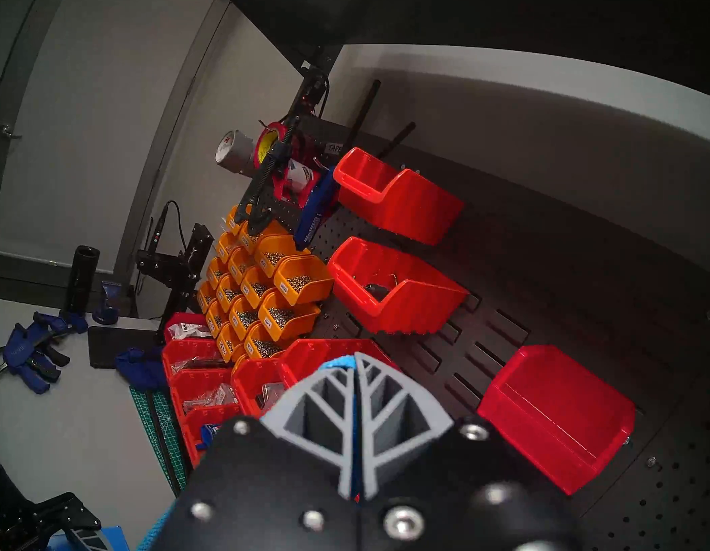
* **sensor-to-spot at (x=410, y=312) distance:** 1.2 feet.
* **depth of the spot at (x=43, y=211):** 5.7 feet.
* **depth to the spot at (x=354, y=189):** 1.3 feet.
